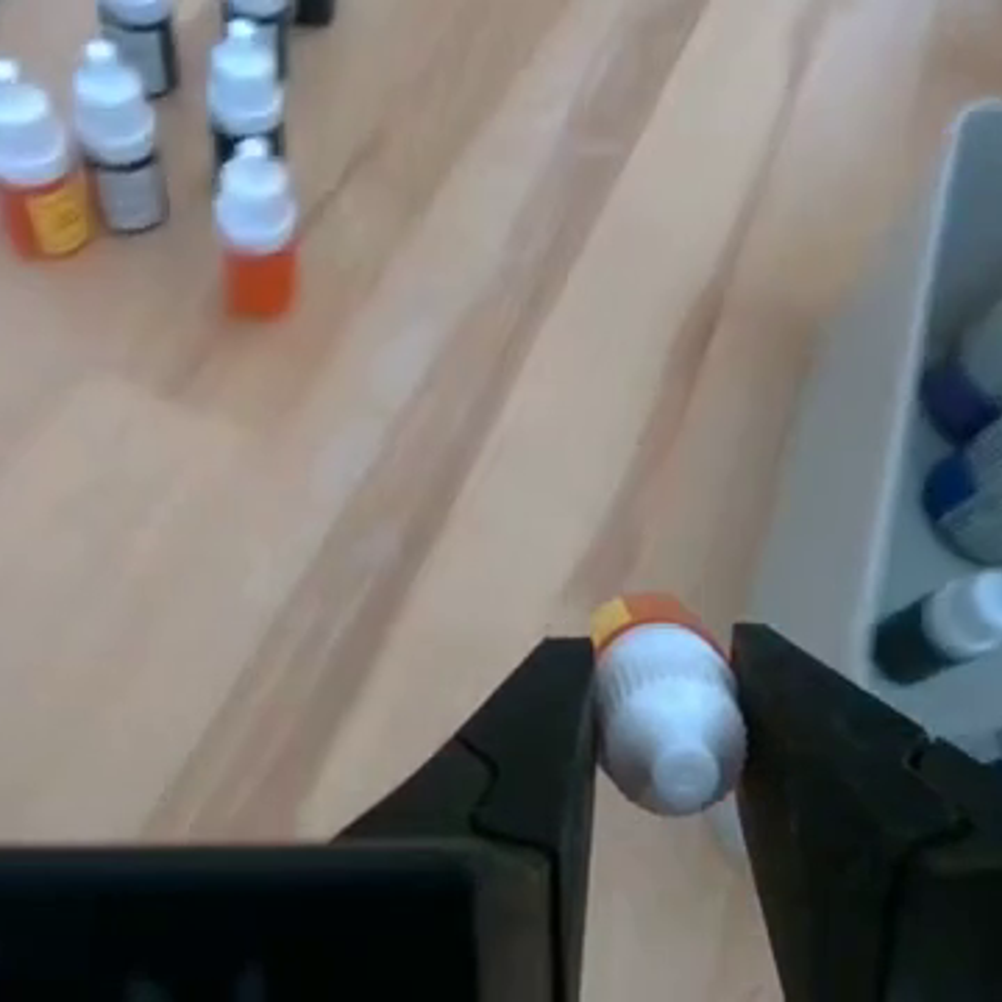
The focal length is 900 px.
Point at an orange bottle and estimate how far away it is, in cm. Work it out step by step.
Position in the image: (254, 204)
Endpoints: (256, 140), (256, 315)
Span in pixels = 315 - 140 = 175 px
True span: about 4.3 cm
Distance = focal length * true span / span in pixels = 900 * 4.3 / 175 = 22.1 cm
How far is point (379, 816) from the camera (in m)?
0.06
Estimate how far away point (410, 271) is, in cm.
25.5
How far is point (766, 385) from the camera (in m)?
0.27
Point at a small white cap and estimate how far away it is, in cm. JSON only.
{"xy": [669, 713], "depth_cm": 8.9}
